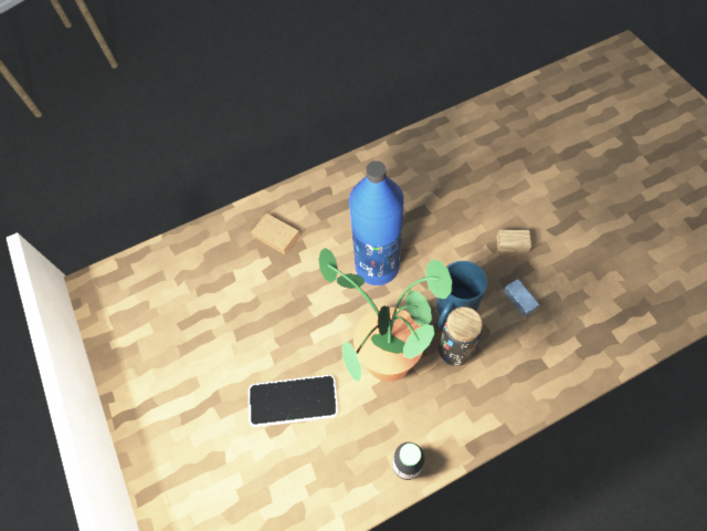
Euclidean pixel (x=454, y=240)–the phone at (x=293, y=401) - 17.6in
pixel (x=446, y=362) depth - 39.2in
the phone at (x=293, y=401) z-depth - 38.5in
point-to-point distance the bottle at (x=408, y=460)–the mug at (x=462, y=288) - 14.5in
